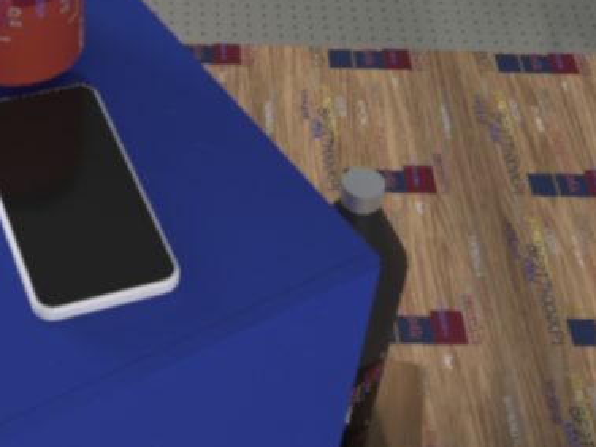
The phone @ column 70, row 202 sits 63.1 centimetres from the camera.
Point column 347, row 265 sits 63.3 centimetres from the camera.
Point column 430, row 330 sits 125.3 centimetres from the camera.
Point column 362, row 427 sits 109.5 centimetres from the camera.
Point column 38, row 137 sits 65.8 centimetres from the camera.
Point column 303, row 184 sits 66.7 centimetres from the camera.
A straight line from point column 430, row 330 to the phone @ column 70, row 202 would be 67.2 centimetres long.
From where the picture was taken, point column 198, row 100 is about 70.1 centimetres away.
